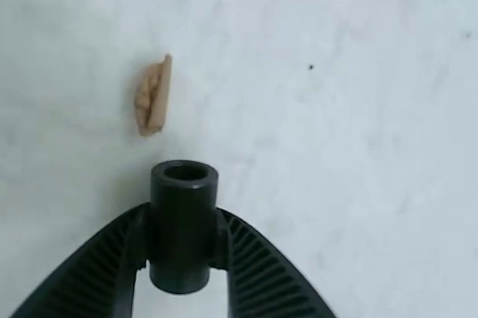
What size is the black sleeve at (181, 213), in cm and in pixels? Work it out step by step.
True size: about 4.0 cm
Edge pixels: (181, 160), (181, 294)
Size in pixels = 294 - 160 = 134 px
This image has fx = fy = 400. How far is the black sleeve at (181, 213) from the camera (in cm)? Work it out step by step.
Distance = focal length * true size / size in pixels = 400 * 4.0 / 134 = 11.9 cm
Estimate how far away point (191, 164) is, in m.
0.12
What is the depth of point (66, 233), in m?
0.12
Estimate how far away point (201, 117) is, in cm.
12.3
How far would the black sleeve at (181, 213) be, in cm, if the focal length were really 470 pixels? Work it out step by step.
Distance = focal length * true size / size in pixels = 470 * 4.0 / 134 = 14.0 cm
